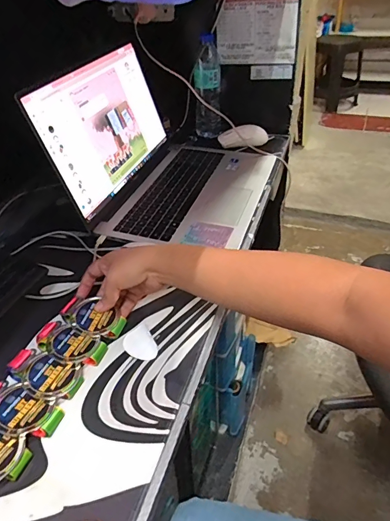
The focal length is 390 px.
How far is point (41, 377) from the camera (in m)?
0.447
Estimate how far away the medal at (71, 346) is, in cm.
48.8
